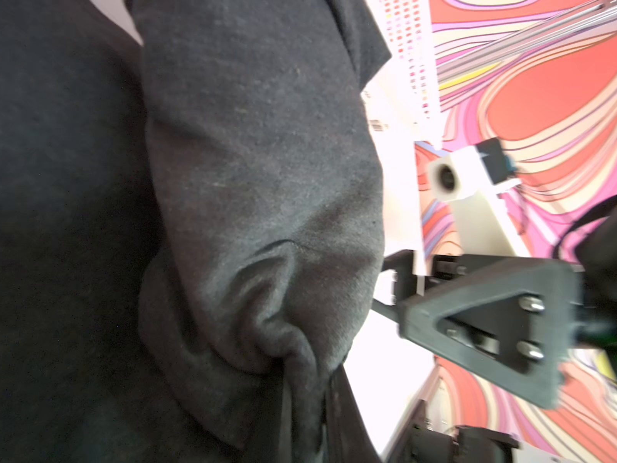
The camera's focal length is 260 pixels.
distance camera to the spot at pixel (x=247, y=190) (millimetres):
75
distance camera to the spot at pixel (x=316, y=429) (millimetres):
77
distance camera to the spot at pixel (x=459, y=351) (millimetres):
135
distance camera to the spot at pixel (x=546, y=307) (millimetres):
132
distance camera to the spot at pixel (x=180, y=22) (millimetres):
67
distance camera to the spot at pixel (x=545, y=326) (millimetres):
132
